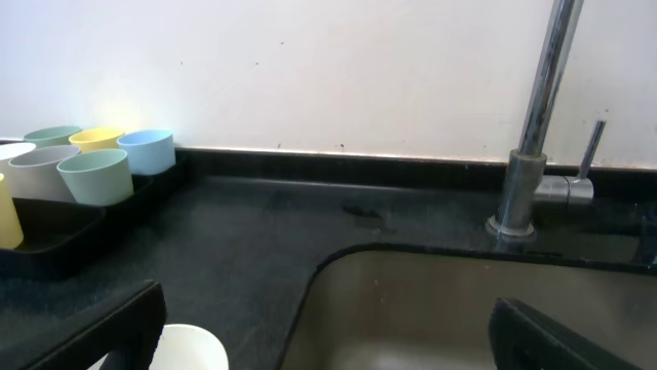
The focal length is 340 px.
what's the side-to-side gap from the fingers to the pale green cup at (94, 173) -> 28.2 centimetres left, roughly.
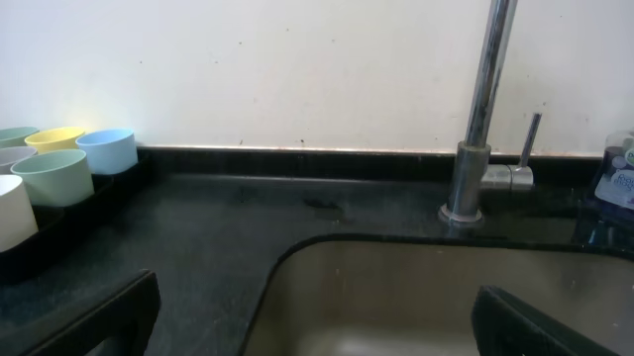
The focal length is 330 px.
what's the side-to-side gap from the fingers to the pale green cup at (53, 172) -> 31.5 centimetres left, roughly.
